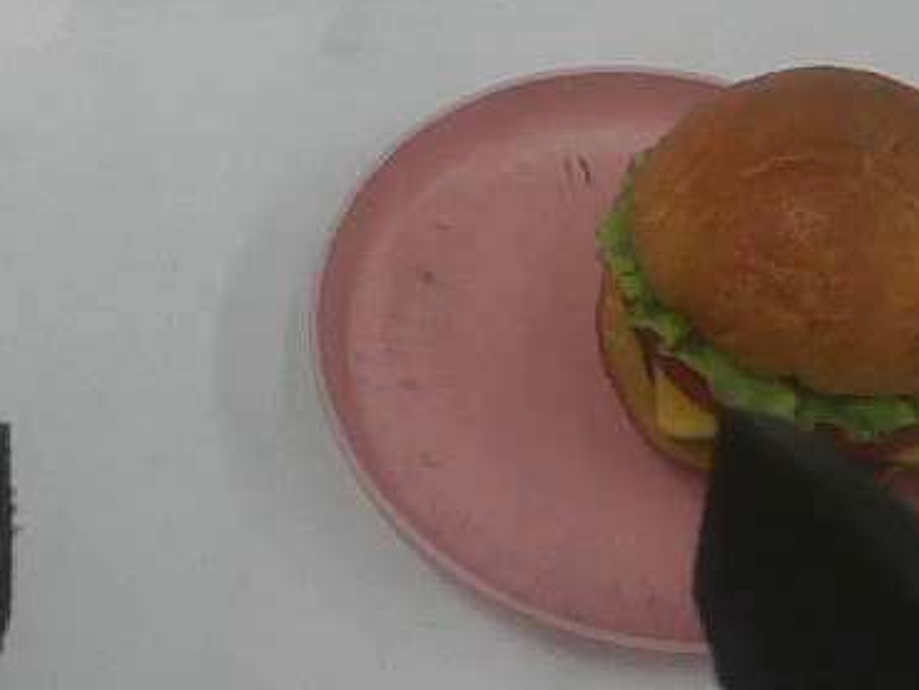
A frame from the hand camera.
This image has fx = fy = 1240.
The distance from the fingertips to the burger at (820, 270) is 22.2 cm.
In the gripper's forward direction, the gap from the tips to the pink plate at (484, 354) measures 25.4 cm.
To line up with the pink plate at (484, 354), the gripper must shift right.
